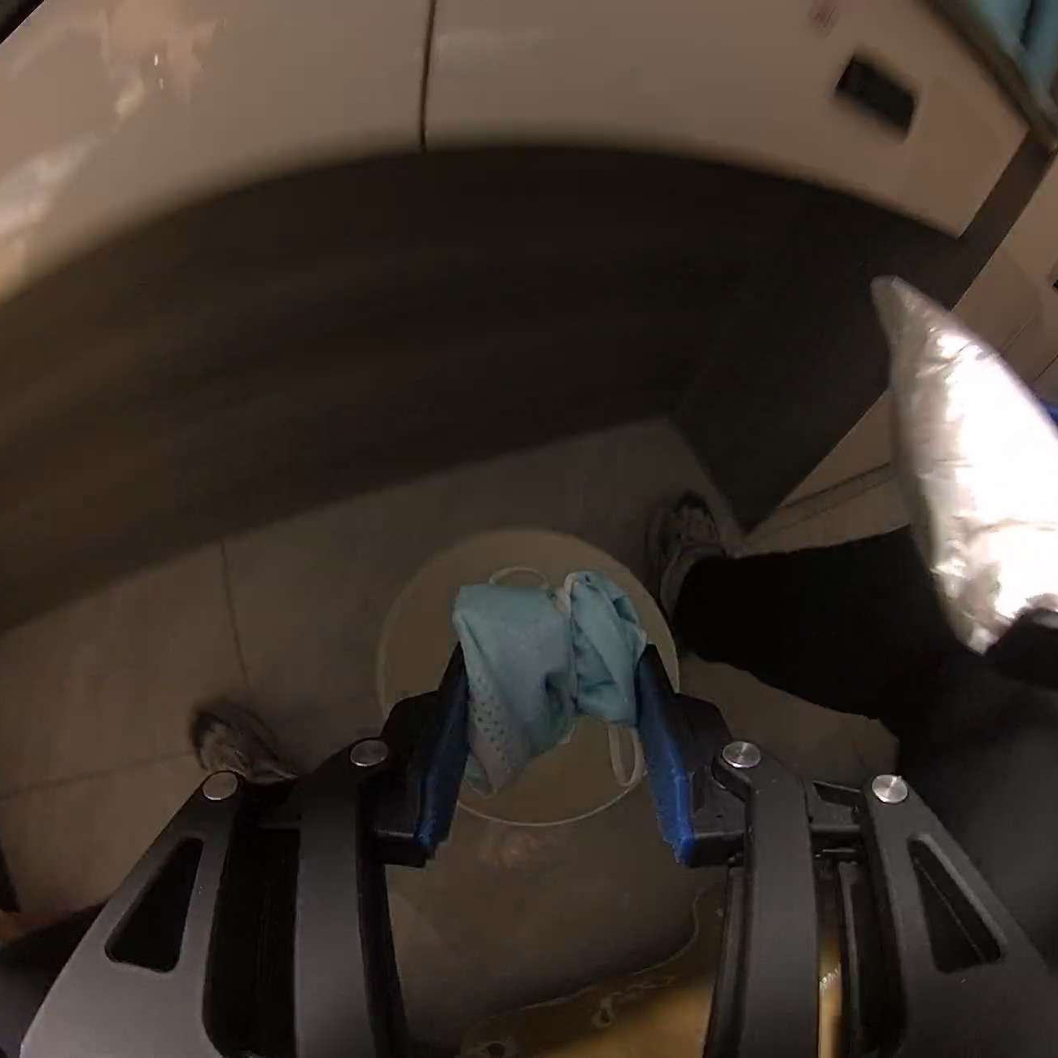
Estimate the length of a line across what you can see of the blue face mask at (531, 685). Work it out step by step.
Real size ≈ 3.6 cm
Edge pixels: (470, 691), (634, 676)
Size in the image = sqrt((634 - 470)^2 + (691 - 676)^2) = 165 px
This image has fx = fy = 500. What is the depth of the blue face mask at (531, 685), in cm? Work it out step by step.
Depth = focal length * real size / size in the image = 500 * 3.6 / 165 = 10.9 cm
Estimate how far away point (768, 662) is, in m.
0.436
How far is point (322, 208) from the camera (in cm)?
31.7
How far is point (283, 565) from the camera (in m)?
0.647
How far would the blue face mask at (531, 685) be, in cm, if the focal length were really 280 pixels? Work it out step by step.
Depth = focal length * real size / size in the image = 280 * 3.6 / 165 = 6.1 cm
